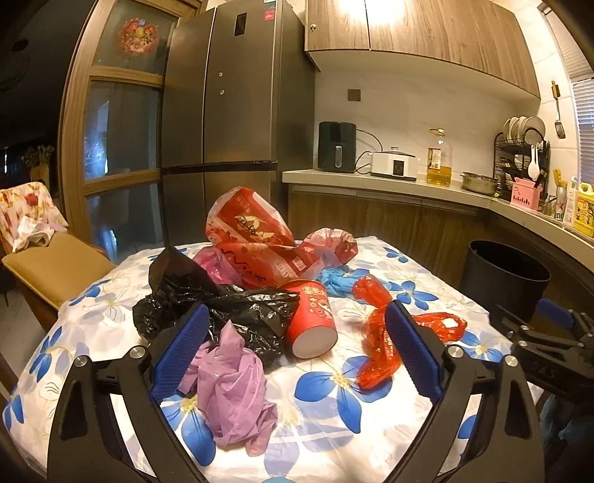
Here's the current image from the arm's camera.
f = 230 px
**Question:** Of the two, the surface at (236, 297) and the surface at (479, 184), which one is farther back? Reply in plain English.
**Answer:** That's the surface at (479, 184).

**Question:** From the camera's point of view, which is nearer: the surface at (139, 297) or the surface at (116, 147)? Reply in plain English.
**Answer:** The surface at (139, 297).

**Question:** If I'm looking through this camera, how far away is the surface at (322, 286)? Reply in plain English.
**Answer:** 29.5 centimetres.

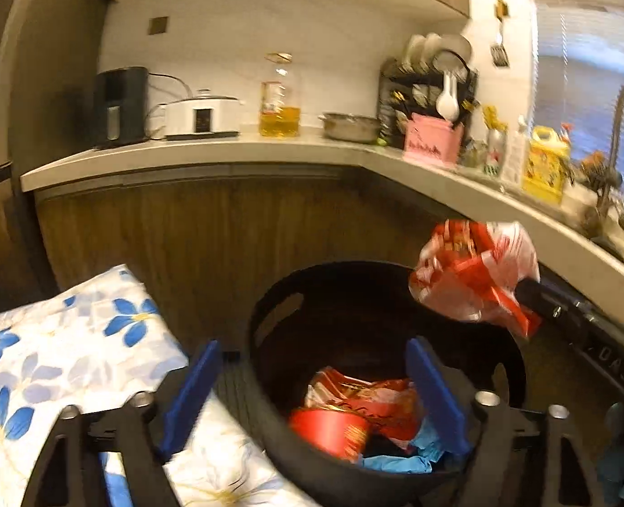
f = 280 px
**Question:** Of the two, the red cup @ (331, 432) and the surface at (380, 403), which one is farther back? Reply in plain English.
**Answer:** That's the surface at (380, 403).

**Question:** From the camera's point of view, which is nearer: the surface at (246, 454) or the black round trash bin @ (270, 337)? Reply in plain English.
**Answer:** The surface at (246, 454).

**Question:** If I'm looking through this camera, how far away is the surface at (90, 393)? Reply in plain English.
**Answer:** 17.2 centimetres.

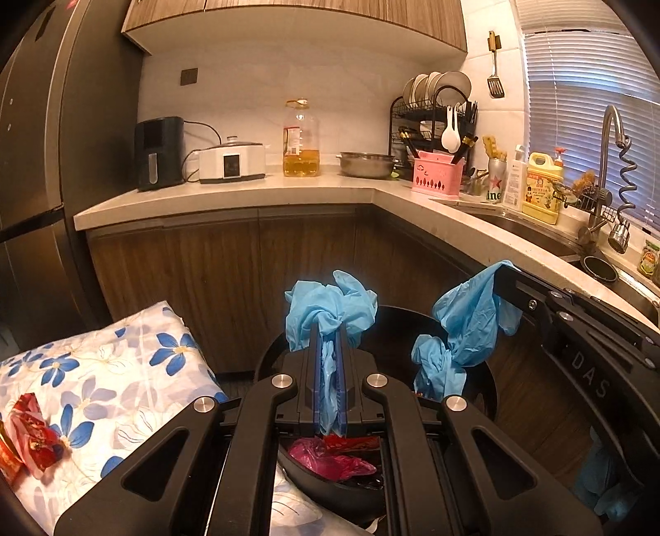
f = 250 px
**Question:** Of the two, the round black trash bin @ (483, 371) and the surface at (303, 150), which one is farther back? Reply in plain English.
**Answer:** That's the surface at (303, 150).

**Question:** From the camera's point of view, which is nearer: the blue-flowered cloth @ (124, 371) or the surface at (170, 332)? Reply in plain English.
**Answer:** The blue-flowered cloth @ (124, 371).

**Question:** If I'm looking through this camera, how far away is the surface at (446, 165)? Reply in plain English.
**Answer:** 64.7 centimetres.

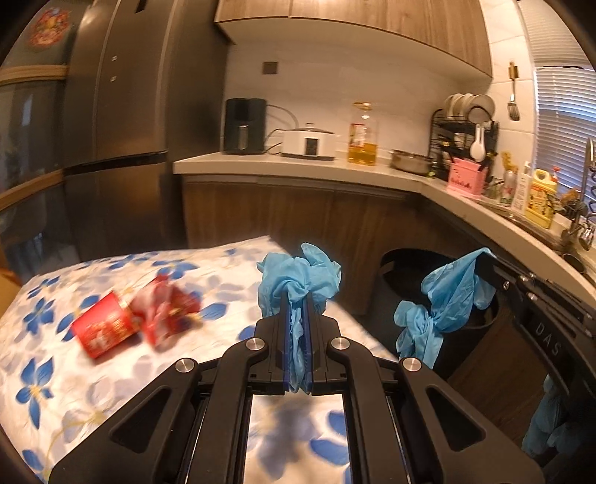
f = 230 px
**Question:** Of the two, the surface at (238, 225) and the crumpled blue glove @ (298, 277), which one is farther back? Reply in plain English.
**Answer:** That's the surface at (238, 225).

**Question:** From the camera's point of view, which is nearer: the surface at (391, 378) or the surface at (332, 180)? Reply in plain English.
**Answer:** The surface at (391, 378).

**Question:** If I'm looking through this camera, how far away is the surface at (169, 267)? Reply in plain English.
**Answer:** 40.8 centimetres.

